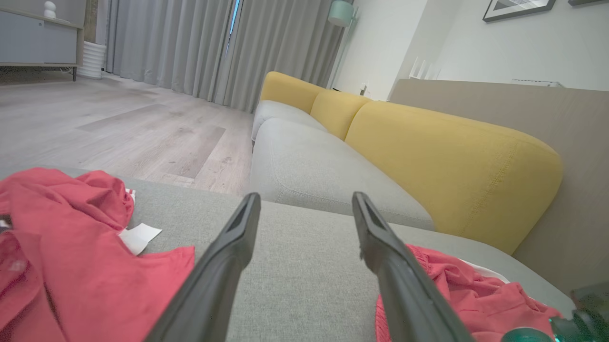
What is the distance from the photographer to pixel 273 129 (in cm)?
119.4

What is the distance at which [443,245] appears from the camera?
1.618 feet

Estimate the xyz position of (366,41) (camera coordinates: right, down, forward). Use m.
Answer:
(0.661, -1.518, 2.472)

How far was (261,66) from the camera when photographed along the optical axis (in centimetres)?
323.3

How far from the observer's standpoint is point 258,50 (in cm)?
314.4

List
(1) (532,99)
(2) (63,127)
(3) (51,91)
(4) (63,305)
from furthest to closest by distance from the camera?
(3) (51,91)
(2) (63,127)
(1) (532,99)
(4) (63,305)

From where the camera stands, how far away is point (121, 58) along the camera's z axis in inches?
111.82

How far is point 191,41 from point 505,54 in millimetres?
3278

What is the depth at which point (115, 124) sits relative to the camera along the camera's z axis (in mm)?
1443

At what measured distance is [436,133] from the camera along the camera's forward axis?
909mm

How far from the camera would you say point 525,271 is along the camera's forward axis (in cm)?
53.1

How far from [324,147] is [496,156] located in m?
0.60

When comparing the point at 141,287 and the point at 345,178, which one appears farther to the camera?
the point at 345,178

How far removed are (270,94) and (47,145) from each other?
79.05 inches

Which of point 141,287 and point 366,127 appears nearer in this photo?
point 141,287

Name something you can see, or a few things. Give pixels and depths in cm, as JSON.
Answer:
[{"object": "yellow-backed sofa", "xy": [427, 156], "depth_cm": 90.7}]

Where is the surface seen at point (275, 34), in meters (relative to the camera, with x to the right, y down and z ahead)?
(-0.398, -2.003, 3.105)

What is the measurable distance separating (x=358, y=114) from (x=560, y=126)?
40.05 inches
